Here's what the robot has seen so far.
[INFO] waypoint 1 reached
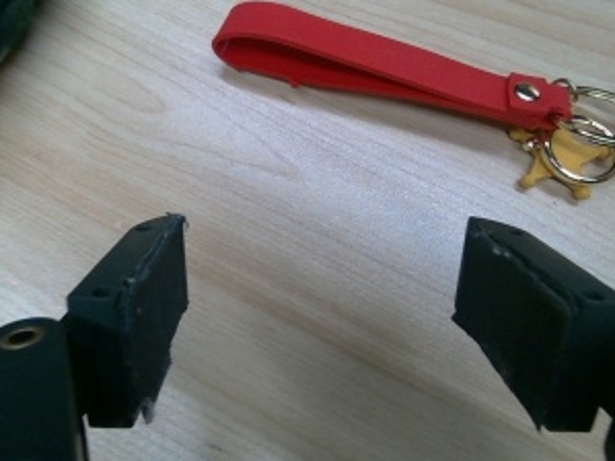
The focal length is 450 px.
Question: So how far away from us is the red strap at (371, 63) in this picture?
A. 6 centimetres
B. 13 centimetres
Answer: B

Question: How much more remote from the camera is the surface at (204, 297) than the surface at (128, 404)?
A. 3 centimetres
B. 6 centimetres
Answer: B

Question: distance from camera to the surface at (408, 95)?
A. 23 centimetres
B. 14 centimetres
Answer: B

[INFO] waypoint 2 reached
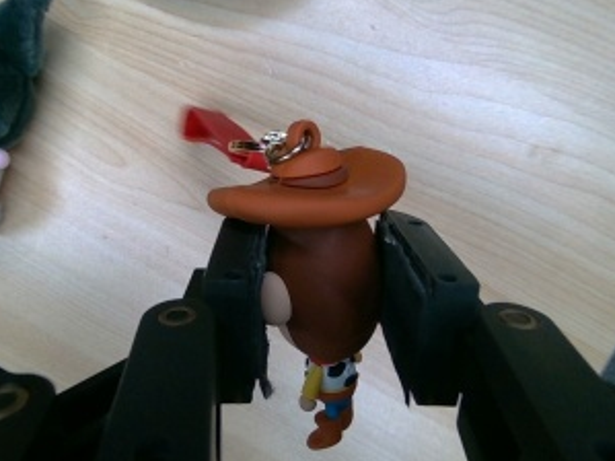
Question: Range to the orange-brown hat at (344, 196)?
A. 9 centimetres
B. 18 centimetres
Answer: A

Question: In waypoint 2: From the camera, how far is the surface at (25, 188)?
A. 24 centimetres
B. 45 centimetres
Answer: A

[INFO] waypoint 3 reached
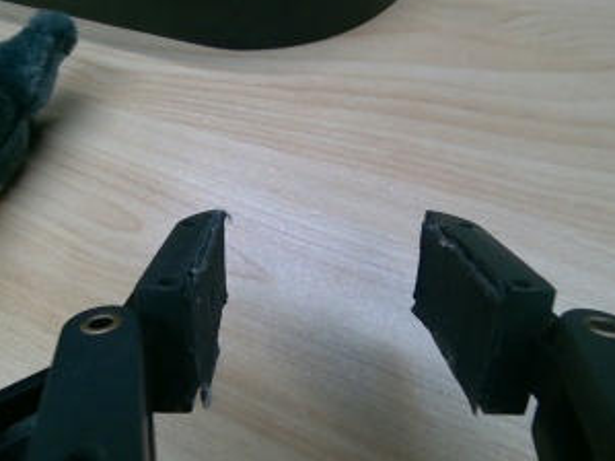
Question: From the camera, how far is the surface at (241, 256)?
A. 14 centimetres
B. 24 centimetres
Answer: A

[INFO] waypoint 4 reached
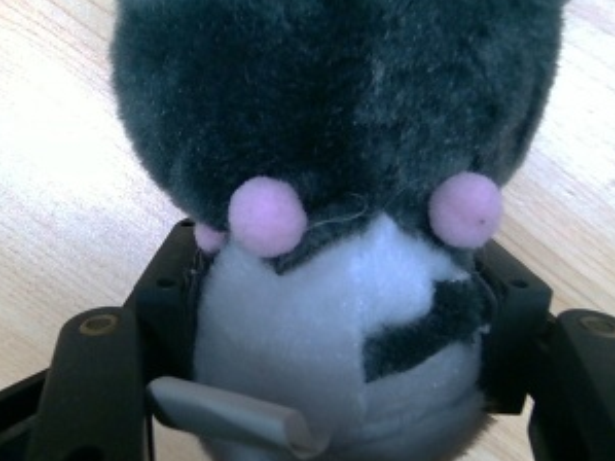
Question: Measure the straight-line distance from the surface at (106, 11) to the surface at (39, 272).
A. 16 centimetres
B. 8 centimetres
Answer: B

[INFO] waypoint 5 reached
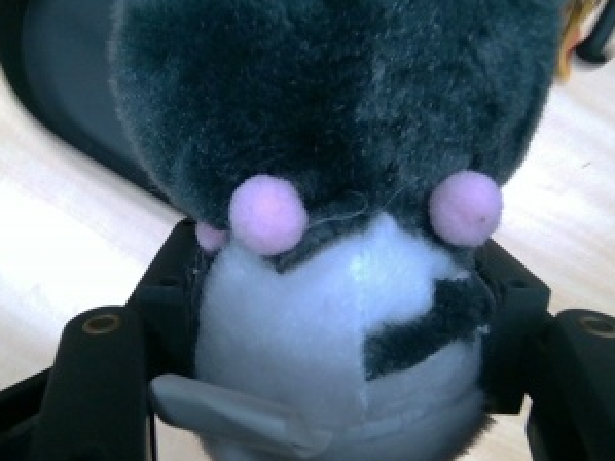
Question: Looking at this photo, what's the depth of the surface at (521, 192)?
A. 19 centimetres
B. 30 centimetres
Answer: B

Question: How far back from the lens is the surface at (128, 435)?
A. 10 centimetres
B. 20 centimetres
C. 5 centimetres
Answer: C

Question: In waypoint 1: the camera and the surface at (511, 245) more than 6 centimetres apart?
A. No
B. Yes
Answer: B

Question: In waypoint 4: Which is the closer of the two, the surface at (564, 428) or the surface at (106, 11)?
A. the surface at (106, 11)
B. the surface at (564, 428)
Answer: B

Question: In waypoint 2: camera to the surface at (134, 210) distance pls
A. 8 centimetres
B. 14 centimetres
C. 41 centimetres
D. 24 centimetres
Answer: D

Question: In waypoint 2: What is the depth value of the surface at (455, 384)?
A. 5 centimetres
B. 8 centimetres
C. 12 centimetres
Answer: B

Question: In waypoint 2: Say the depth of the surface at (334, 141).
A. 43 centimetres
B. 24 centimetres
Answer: B

